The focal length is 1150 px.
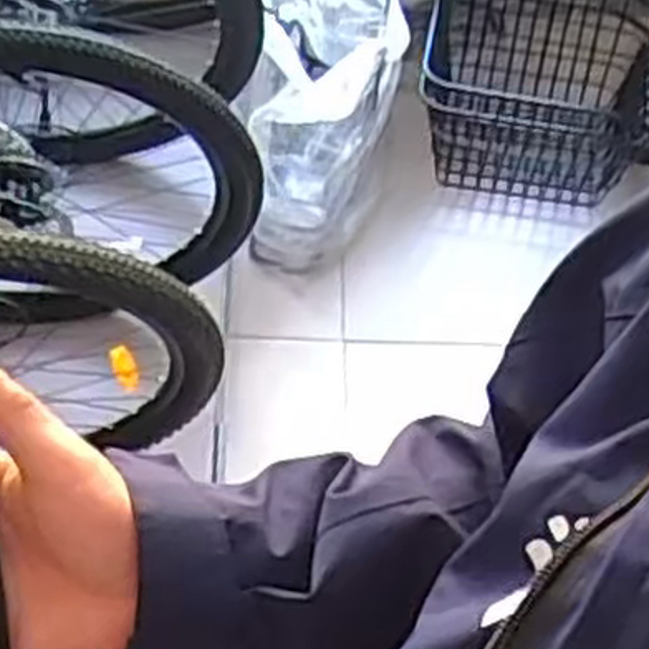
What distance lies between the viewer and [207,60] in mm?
1657

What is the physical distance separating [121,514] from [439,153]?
143.2cm

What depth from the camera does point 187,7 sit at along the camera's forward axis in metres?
1.581

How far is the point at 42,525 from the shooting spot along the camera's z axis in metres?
0.495

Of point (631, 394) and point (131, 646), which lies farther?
point (131, 646)

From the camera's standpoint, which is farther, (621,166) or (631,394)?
(621,166)

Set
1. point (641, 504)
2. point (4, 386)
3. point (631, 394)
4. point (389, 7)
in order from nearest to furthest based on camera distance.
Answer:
point (641, 504) → point (631, 394) → point (4, 386) → point (389, 7)

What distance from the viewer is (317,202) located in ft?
5.840

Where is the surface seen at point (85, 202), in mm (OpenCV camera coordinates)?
(-312, -158, 1483)

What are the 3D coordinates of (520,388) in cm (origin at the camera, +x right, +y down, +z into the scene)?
(7.3, 2.3, 43.5)

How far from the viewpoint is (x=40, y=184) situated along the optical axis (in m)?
1.417

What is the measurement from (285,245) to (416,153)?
0.262 metres

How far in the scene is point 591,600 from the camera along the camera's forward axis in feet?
0.936

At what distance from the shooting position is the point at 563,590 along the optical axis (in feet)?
0.965

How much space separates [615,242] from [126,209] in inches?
46.27

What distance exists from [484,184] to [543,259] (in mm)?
157

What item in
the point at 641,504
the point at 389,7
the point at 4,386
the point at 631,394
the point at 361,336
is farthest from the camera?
the point at 361,336

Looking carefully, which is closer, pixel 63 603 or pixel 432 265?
pixel 63 603

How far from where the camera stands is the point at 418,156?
1850mm

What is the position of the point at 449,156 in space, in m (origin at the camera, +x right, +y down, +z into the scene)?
(0.200, -0.270, 1.847)

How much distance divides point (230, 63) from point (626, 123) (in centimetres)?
58.6

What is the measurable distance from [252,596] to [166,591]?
0.121 ft

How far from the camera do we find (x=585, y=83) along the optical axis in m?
1.883
